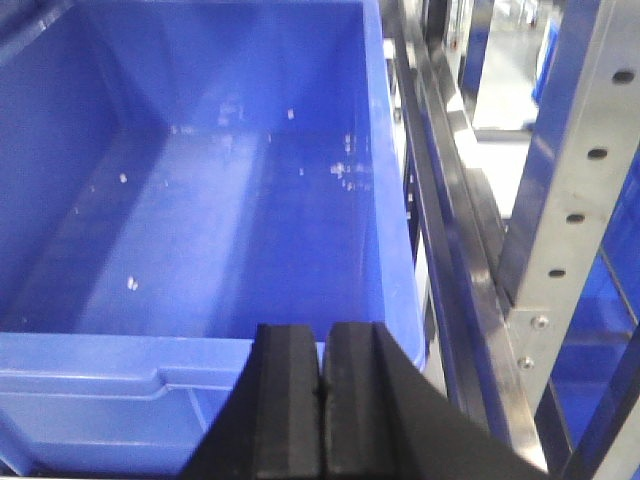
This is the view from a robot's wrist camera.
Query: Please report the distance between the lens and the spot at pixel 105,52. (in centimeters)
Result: 58.6
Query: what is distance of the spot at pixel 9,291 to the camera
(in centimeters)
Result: 43.8
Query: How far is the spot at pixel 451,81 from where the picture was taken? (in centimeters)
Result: 73.9
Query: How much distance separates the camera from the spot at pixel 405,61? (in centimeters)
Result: 82.5
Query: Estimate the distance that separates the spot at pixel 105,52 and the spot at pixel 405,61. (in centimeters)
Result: 46.5
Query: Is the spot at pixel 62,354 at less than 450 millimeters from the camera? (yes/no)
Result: yes
